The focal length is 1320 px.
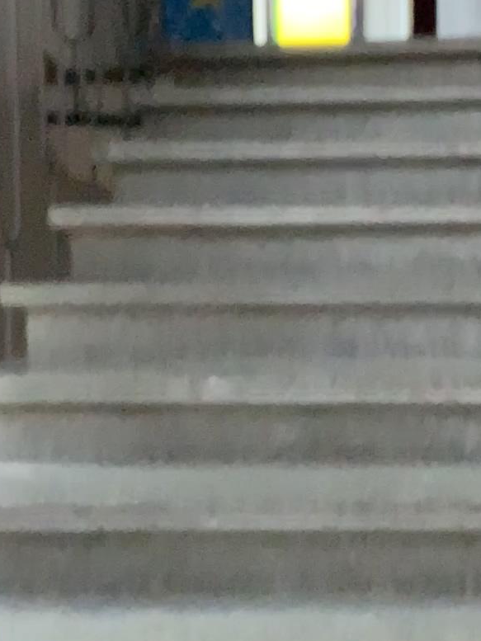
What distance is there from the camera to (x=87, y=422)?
96.9 inches

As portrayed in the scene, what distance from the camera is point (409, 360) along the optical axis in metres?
2.51

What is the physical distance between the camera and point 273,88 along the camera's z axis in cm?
366

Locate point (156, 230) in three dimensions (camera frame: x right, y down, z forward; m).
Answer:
(-0.19, -0.21, 3.10)

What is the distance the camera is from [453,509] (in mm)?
2120

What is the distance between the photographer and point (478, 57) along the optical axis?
369 centimetres

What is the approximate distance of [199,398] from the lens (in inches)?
96.9

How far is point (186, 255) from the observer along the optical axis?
9.93ft

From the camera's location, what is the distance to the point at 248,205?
3.16m

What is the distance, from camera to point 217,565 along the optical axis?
84.2 inches
